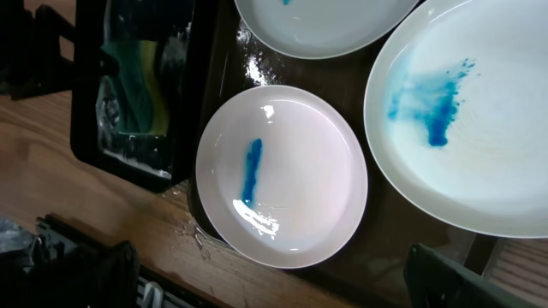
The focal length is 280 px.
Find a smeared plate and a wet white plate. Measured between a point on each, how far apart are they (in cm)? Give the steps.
Smeared plate: pixel (455, 110), depth ≈ 22.6 cm
Wet white plate: pixel (282, 174), depth ≈ 29.4 cm
Gap in the image plane ≈ 15.1 cm
Depth gap = 29.4 − 22.6 = 6.8 cm
Distance = √(gap in the image plane² + depth gap²) = √(15.1² + 6.8²) = 16.6 cm
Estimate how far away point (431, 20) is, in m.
0.22
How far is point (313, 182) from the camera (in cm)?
28.1
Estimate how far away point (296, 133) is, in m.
0.28
